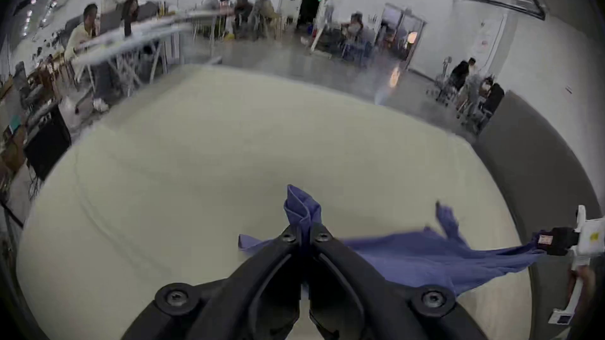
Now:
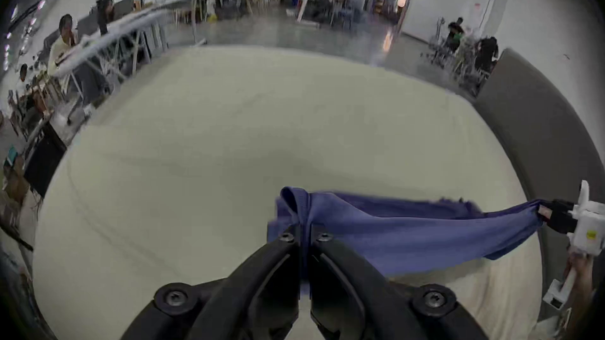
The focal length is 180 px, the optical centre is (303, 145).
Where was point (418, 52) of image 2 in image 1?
[424, 89]
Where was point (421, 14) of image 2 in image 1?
[429, 51]
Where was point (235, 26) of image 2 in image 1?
[251, 48]
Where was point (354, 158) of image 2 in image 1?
[355, 196]
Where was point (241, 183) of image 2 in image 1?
[250, 210]
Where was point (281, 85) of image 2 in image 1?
[293, 118]
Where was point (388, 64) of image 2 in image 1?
[393, 100]
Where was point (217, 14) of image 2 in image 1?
[235, 33]
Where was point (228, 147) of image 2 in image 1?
[240, 174]
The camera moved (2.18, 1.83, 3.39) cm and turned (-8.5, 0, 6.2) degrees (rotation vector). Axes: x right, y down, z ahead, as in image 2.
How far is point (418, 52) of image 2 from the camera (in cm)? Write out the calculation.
Match in image 1: (424, 89)
Lens distortion: too large to triangulate
Depth by eye ≈ 373.7 cm
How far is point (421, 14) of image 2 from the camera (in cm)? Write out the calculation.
Match in image 1: (429, 51)
Lens distortion: too large to triangulate
Depth by eye ≈ 443.8 cm
